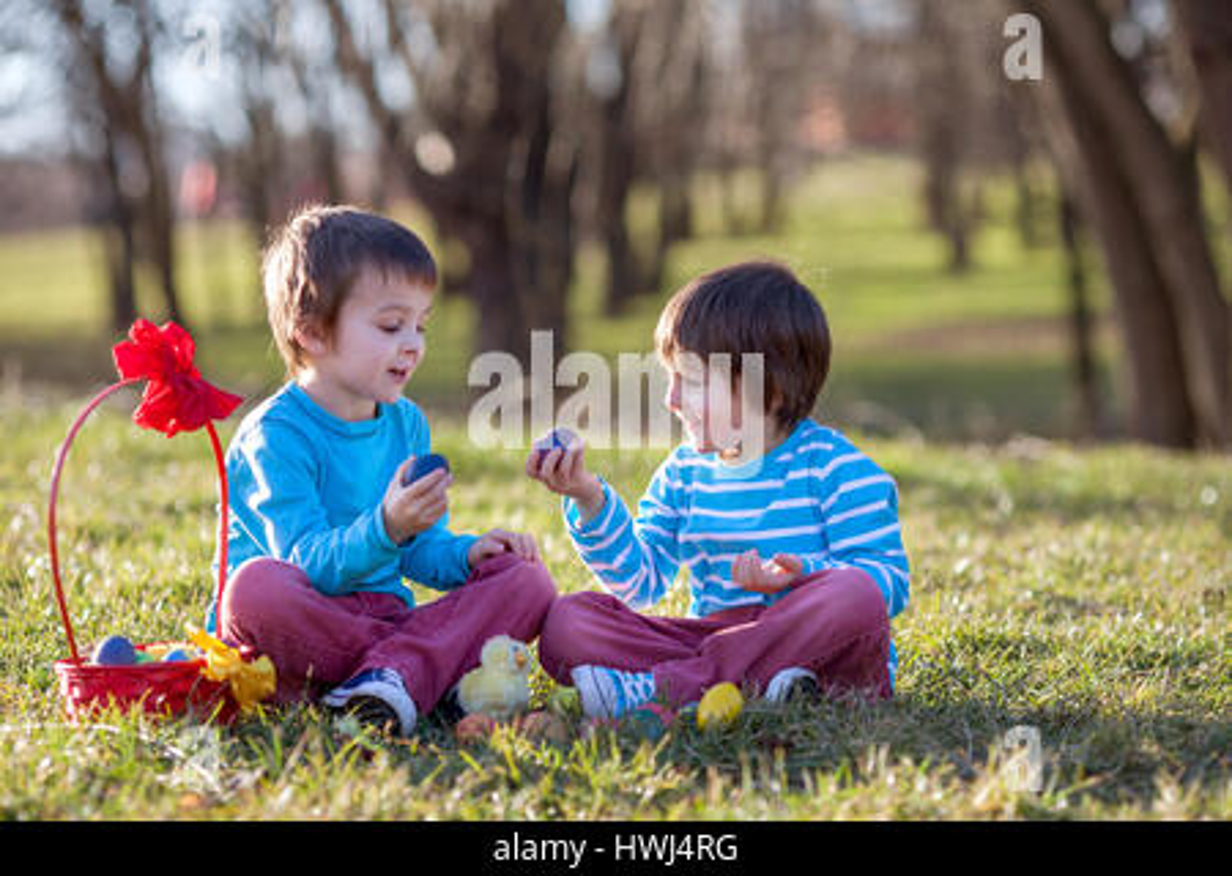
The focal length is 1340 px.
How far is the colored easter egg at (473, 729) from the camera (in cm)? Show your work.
Edges: (454, 727), (496, 727)
True size ≈ 8.4 cm
Size in pixels = 496 - 454 = 42 px
Distance from the camera = focal length · true size / size in pixels = 1340 · 8.4 / 42 = 268.0 cm
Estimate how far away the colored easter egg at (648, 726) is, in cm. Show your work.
Edges: (624, 727), (667, 727)
True size ≈ 8.7 cm
Size in pixels = 667 - 624 = 43 px
Distance from the camera = focal length · true size / size in pixels = 1340 · 8.7 / 43 = 271.1 cm
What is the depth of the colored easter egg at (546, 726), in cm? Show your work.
Edges: (518, 725), (568, 728)
True size ≈ 10.1 cm
Size in pixels = √((568 - 518)² + (728 - 725)²) = 50 px
Distance from the camera = focal length · true size / size in pixels = 1340 · 10.1 / 50 = 270.7 cm
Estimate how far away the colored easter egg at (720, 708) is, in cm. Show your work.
Edges: (696, 706), (743, 706)
True size ≈ 9.5 cm
Size in pixels = 743 - 696 = 47 px
Distance from the camera = focal length · true size / size in pixels = 1340 · 9.5 / 47 = 270.9 cm
